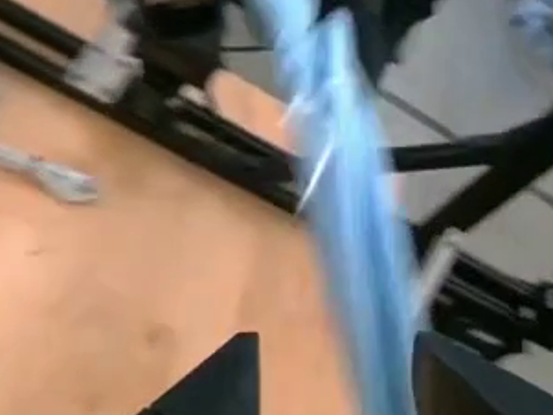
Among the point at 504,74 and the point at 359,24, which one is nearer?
the point at 359,24

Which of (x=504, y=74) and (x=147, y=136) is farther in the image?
(x=504, y=74)

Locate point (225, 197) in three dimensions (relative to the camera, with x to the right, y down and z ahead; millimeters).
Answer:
(-58, -11, 681)

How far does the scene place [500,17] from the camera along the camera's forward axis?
13.271ft

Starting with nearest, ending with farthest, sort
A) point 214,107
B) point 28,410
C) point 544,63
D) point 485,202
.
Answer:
1. point 28,410
2. point 485,202
3. point 214,107
4. point 544,63

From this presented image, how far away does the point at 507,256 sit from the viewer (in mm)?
2566

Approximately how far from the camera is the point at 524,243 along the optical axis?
269.1 cm

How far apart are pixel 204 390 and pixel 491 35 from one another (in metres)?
4.123

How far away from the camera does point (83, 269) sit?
1.790ft

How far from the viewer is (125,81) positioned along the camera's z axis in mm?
661

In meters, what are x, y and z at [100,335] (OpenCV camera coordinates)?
(-0.156, 0.113, 0.518)

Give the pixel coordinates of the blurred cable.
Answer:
(342, 243)

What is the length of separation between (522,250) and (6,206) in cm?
250.4

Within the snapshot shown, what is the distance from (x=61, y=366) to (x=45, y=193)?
0.565 ft

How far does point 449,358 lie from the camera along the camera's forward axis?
90 millimetres

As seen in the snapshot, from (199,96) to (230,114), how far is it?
0.048m

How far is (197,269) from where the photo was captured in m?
0.610

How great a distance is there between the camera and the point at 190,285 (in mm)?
593
